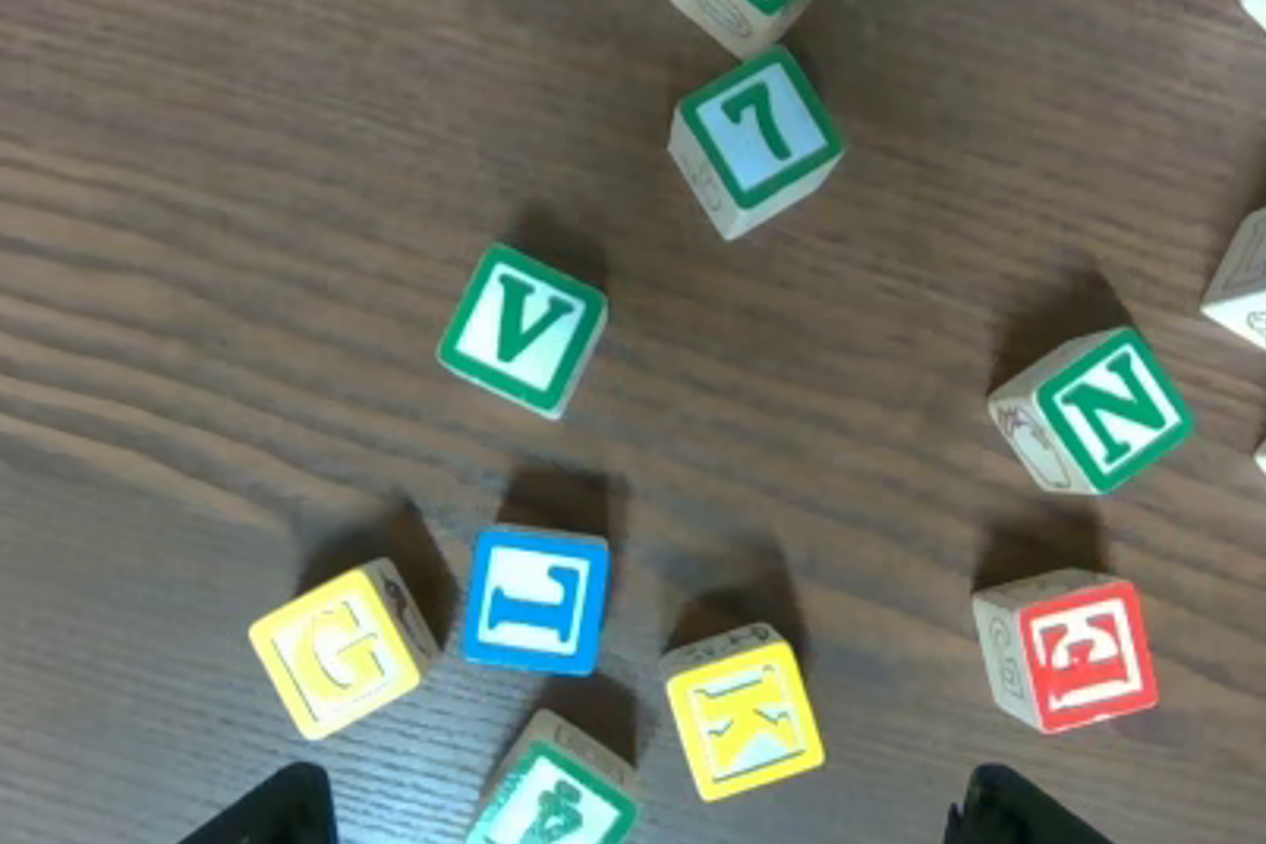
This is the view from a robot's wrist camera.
If the two objects switched spots, which would shift left in the camera's view, the yellow-faced cube at (347, 647) or the green-faced cube at (1094, 417)? Answer in JSON.
Answer:
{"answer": "the green-faced cube"}
Suppose the block at (760, 146) slid a tiny bit right within the picture. Would its on-screen distance from the green-faced cube at (1094, 417) grow? Answer in JSON.
Answer:
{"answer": "no"}
If the column index for the yellow-faced cube at (347, 647) were accidentally copied from the block at (760, 146), would it be too large or too small, with columns numbered left to right? Answer in JSON.
Answer:
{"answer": "too large"}
